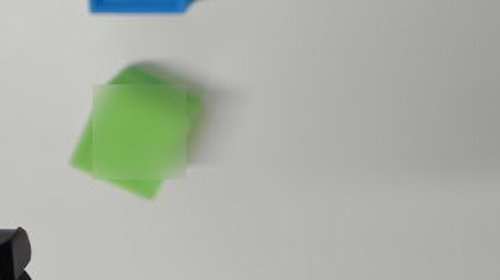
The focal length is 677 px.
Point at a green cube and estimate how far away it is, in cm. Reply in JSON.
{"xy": [138, 130], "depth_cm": 40.2}
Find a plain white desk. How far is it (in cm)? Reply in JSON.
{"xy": [479, 83], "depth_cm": 45.3}
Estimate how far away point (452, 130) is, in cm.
46.0
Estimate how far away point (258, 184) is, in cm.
46.6
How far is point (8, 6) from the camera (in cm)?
43.6
